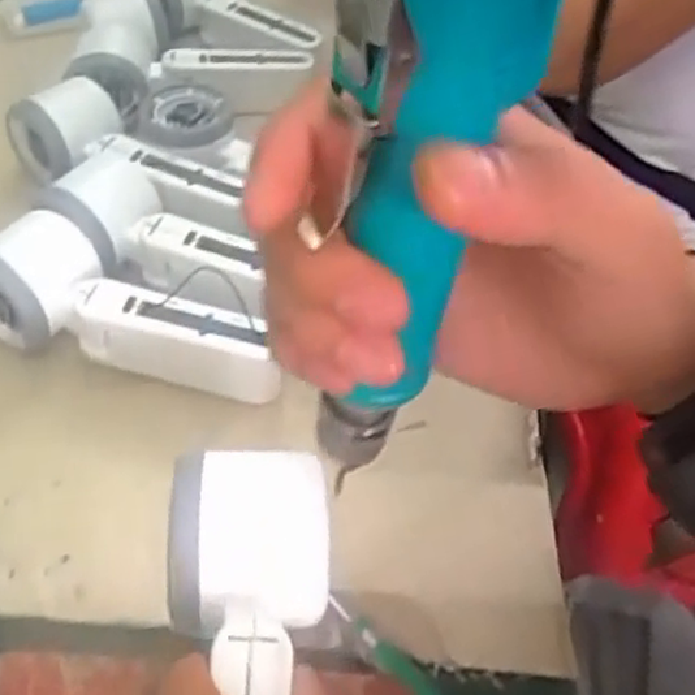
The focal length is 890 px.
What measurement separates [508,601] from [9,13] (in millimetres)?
558

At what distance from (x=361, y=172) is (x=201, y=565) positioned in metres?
0.17

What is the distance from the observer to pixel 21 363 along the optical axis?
0.45 metres

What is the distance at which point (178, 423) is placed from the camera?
1.417 ft

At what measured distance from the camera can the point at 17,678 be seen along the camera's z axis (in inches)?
12.56

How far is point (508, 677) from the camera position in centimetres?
37.5

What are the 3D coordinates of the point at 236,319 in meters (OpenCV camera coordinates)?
(-0.054, -0.015, 0.424)

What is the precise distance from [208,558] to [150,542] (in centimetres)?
8.5

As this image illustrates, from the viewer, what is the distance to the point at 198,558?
31.7 centimetres

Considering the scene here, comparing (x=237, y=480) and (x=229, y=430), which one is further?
(x=229, y=430)

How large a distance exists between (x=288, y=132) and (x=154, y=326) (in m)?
0.22

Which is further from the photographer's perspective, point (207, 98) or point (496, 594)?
point (207, 98)

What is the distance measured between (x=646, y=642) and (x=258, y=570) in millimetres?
302

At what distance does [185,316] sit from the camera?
423 millimetres

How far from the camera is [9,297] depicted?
419 millimetres

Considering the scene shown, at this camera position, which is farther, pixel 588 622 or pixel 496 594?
pixel 588 622

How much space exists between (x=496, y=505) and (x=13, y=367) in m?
0.24

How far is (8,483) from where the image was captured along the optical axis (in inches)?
15.99

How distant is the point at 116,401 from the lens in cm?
43.5

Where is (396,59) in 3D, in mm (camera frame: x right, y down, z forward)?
(10, -60, 178)

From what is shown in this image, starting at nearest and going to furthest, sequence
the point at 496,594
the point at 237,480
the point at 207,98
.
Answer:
1. the point at 237,480
2. the point at 496,594
3. the point at 207,98

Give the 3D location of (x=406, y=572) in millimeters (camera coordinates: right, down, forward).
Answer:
(23, 89, 398)

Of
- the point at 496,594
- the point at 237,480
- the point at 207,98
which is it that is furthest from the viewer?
the point at 207,98
